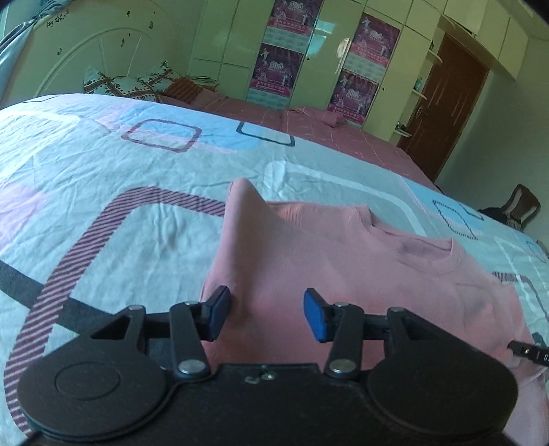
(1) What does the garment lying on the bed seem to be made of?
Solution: It seems to be made of soft fabric.
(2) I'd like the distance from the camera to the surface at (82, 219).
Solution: 0.18 m
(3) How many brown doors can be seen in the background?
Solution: One brown door
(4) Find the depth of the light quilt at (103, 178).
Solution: 0.23 m
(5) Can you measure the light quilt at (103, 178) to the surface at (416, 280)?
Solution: 0.34 m
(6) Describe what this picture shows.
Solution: A pink top is spread out on a bed with a pale blue patterned cover, with a black gripper in front of it and pale green cupboards and a brown door behind.
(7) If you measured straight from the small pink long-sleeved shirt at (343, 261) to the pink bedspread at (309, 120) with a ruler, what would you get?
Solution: 1.45 m
